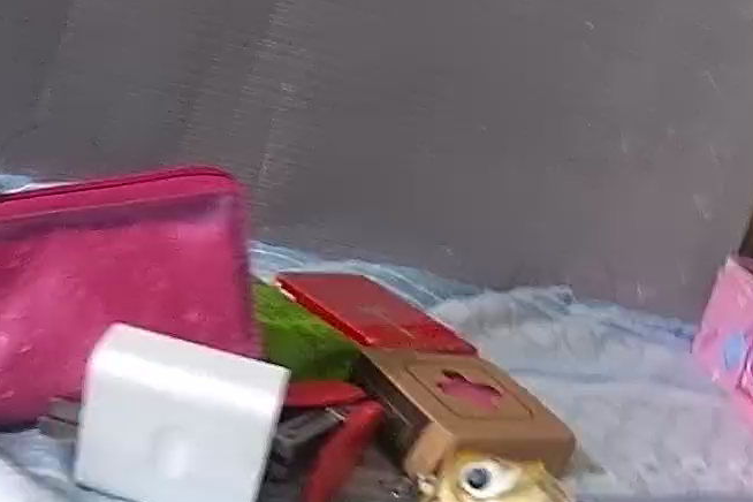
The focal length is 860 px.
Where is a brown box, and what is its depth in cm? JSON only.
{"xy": [442, 404], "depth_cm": 29.2}
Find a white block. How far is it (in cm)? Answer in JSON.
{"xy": [174, 431], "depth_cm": 21.8}
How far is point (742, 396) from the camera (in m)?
0.446
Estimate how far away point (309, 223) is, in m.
0.504
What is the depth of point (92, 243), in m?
0.239
